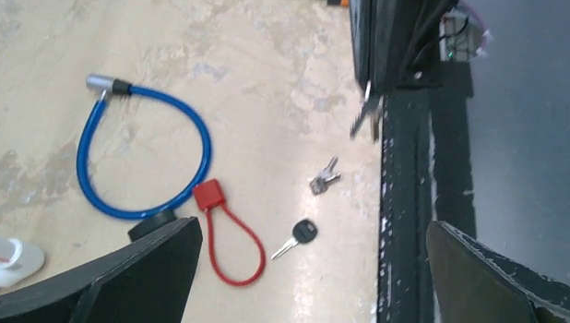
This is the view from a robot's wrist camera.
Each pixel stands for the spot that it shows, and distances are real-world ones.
**How long would a straight line from the spot at pixel (457, 132) to the spot at pixel (212, 2) be?**
approx. 46.4 cm

**Need depth of the spot at pixel (212, 2) from the camera.**
approx. 69.8 cm

**Would the spot at pixel (38, 73) be farther from the viewpoint than the spot at pixel (457, 132)? Reply YES or NO.**
YES

**Estimate the real-world distance between the spot at pixel (214, 53) and the spot at pixel (301, 265).**
approx. 36.4 cm

**How far do you reckon the spot at pixel (148, 93) is from the spot at pixel (327, 119)?**
approx. 26.9 cm

**How far does the camera sit from the spot at pixel (301, 265)?**
approx. 46.3 cm

